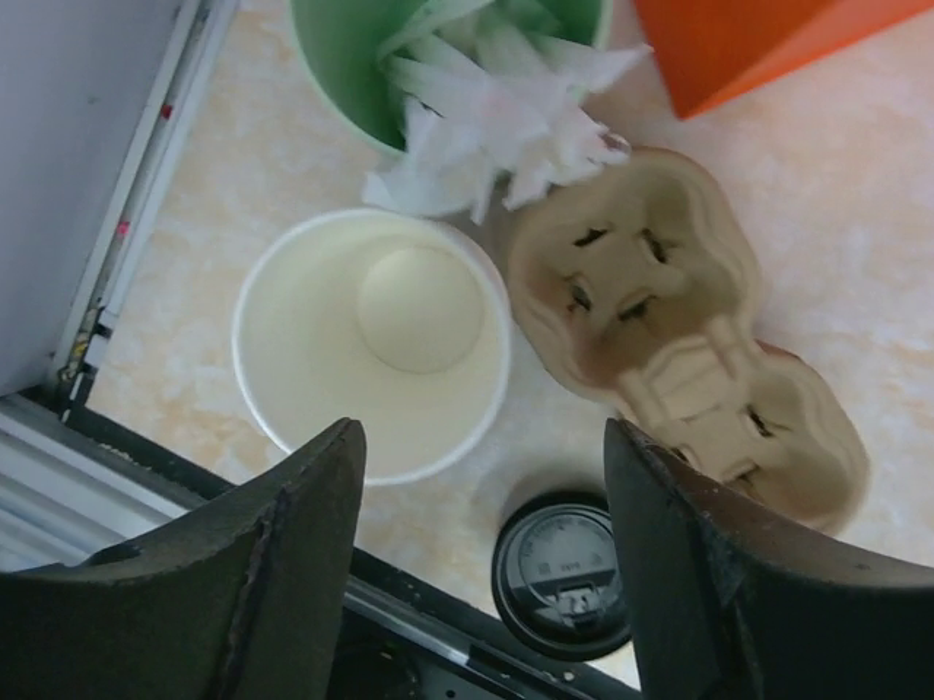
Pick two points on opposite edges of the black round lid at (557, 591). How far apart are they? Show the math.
Real size ~ 9.8 cm
Endpoints: (541, 497), (569, 659)
Size in the image = sqrt((569 - 541)**2 + (659 - 497)**2) = 164 px
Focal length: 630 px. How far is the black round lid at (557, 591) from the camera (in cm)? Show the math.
Depth = focal length * real size / size in the image = 630 * 9.8 / 164 = 37.6 cm
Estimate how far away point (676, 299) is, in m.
0.319
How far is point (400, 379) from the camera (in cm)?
33.8
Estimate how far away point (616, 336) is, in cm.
32.7
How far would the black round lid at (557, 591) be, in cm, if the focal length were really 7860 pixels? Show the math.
Depth = focal length * real size / size in the image = 7860 * 9.8 / 164 = 469.7 cm
